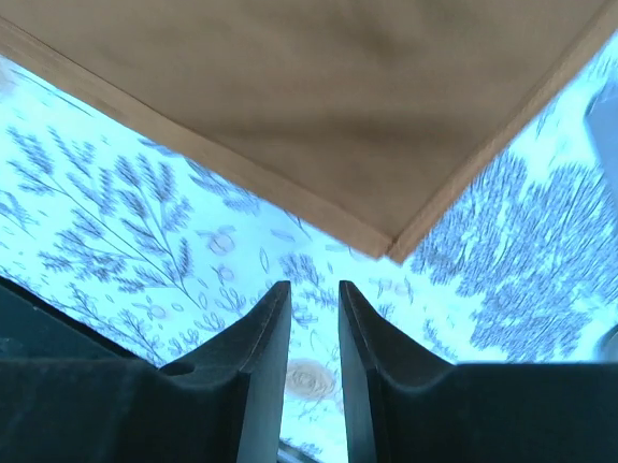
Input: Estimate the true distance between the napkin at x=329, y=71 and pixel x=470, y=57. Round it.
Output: 5 cm.
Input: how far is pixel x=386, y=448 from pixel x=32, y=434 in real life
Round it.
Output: 4 cm.
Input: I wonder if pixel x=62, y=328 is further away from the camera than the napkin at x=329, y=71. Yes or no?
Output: Yes.
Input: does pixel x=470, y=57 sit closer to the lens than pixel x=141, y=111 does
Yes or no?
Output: Yes.
